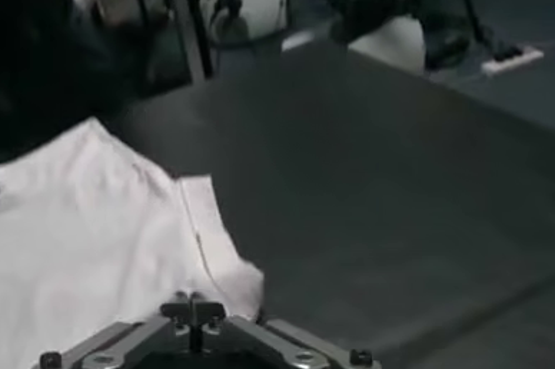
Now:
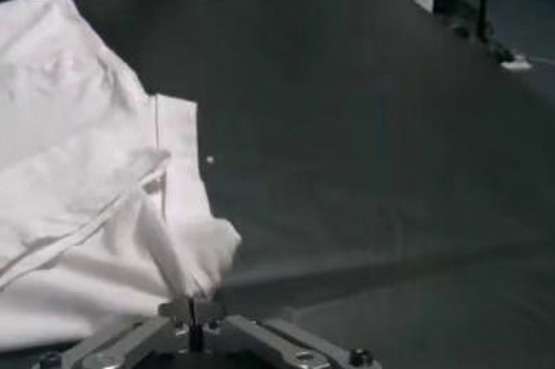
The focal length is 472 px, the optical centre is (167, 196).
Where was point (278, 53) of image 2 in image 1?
[280, 154]
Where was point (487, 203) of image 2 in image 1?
[509, 246]
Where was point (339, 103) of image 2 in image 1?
[347, 186]
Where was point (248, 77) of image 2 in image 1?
[260, 185]
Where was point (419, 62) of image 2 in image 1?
[409, 123]
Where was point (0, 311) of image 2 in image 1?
out of view
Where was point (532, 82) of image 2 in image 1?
[551, 67]
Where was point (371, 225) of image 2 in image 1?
[406, 298]
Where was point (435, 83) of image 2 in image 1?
[429, 140]
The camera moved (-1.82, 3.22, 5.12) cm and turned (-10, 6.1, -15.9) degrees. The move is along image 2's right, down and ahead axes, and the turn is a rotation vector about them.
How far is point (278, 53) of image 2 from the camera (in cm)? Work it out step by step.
Same point in image 1: (280, 154)
Lens distortion: small
Without the rotation = (280, 154) rotated by (10, -6.1, 15.9) degrees = (249, 98)
Disparity in y = 98 - 53 = 45 px
Pixels from centre = 98 - 196 = -98 px
Depth = (focal length · move down - pixels from centre · move ahead) / disparity = (472 · 3.22 - (-98) · 5.12) / 45 = (1519.84 - (-501.76)) / 45 = 2021.6 / 45 = 44.9 cm
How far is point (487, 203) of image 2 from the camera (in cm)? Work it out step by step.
Same point in image 1: (509, 246)
Lens distortion: small
Without the rotation = (509, 246) rotated by (10, -6.1, 15.9) degrees = (420, 242)
Disparity in x = 420 - 487 = -67 px
Pixels from centre = 420 - 167 = 253 px
Depth = (focal length · move right - pixels from centre · move ahead) / disparity = (472 · (-1.82) - 253 · 5.12) / (-67) = (-859.04 - 1295.36) / (-67) = -2154.4 / (-67) = 32.2 cm
